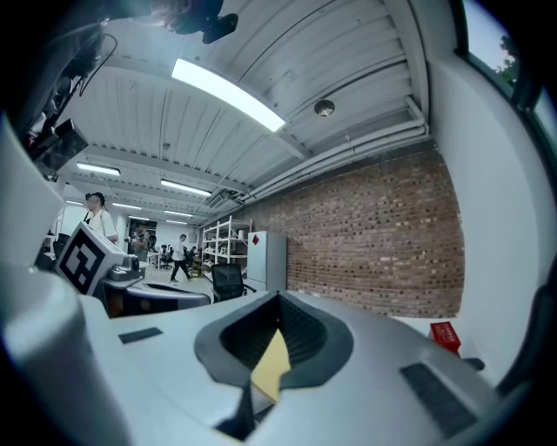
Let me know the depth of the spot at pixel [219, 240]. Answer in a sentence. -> In this image, the depth of the spot at pixel [219, 240] is roughly 3.22 m.
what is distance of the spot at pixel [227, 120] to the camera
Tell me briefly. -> The depth of the spot at pixel [227, 120] is 1.37 m.
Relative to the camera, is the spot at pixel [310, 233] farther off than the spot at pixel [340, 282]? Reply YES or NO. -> YES
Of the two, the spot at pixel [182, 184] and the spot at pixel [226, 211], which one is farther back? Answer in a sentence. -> Between the spot at pixel [182, 184] and the spot at pixel [226, 211], the object deeper in the scene is the spot at pixel [226, 211].
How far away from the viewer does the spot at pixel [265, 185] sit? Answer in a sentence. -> Relative to the camera, the spot at pixel [265, 185] sits at a depth of 2.49 m.
